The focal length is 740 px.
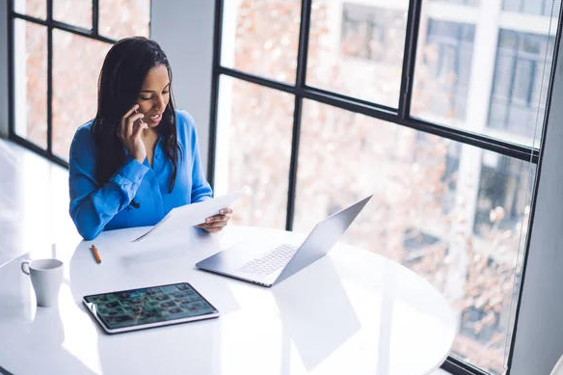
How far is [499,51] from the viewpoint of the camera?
251 centimetres

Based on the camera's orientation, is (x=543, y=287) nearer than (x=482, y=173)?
Yes

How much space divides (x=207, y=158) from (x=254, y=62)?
540mm

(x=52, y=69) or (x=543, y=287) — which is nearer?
(x=543, y=287)

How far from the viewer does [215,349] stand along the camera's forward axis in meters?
1.51

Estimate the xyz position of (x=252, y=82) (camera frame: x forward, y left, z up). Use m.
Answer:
(3.46, 0.14, 0.49)

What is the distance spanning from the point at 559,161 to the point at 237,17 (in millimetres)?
1926

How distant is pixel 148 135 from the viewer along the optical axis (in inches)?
90.7

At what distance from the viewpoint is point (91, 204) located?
204cm

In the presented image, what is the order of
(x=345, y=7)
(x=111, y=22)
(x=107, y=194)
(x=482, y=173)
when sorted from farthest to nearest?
(x=111, y=22)
(x=345, y=7)
(x=482, y=173)
(x=107, y=194)

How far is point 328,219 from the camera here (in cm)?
182

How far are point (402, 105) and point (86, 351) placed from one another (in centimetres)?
170

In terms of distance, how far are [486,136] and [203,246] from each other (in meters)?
1.08

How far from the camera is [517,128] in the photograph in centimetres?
244

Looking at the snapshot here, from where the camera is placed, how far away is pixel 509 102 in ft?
8.12

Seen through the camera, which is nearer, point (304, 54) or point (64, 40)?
point (304, 54)

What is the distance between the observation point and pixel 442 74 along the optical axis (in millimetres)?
2711

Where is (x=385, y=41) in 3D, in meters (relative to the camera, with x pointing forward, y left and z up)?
(2.93, -0.41, 0.57)

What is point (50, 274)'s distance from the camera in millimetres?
1608

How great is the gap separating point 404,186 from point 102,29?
8.78 ft

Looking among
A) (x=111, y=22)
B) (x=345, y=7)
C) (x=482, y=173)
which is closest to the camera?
(x=482, y=173)

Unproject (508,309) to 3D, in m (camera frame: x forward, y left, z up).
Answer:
(2.58, -0.79, -0.43)

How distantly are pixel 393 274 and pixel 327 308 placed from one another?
0.32m
